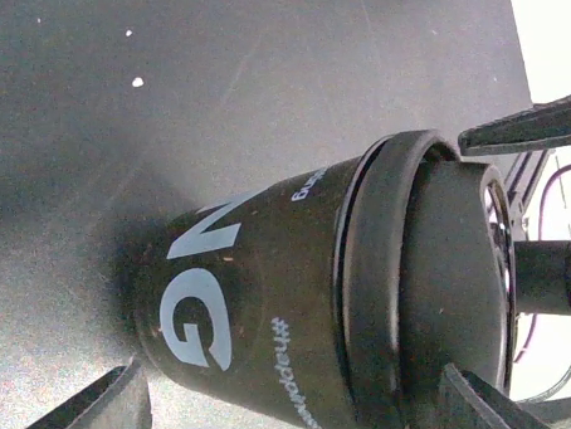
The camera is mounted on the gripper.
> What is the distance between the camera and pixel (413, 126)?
Estimated at 342 millimeters.
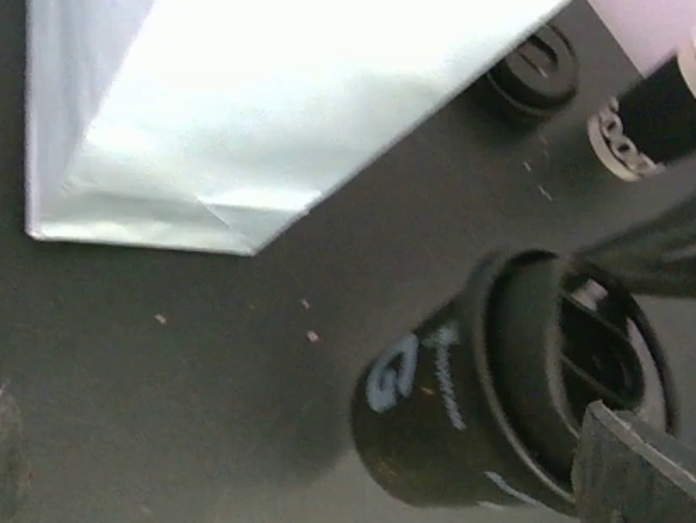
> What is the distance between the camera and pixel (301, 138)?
Estimated at 247 millimeters.
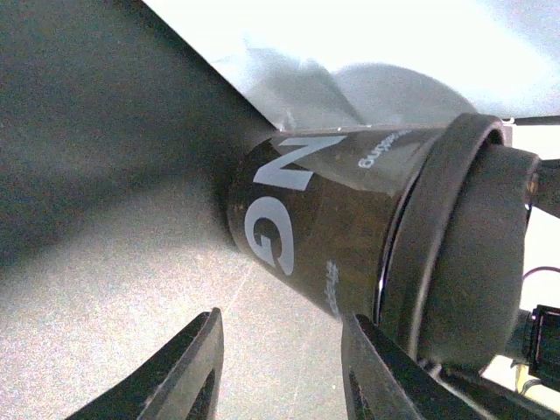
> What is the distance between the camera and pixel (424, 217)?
Estimated at 82 millimeters.
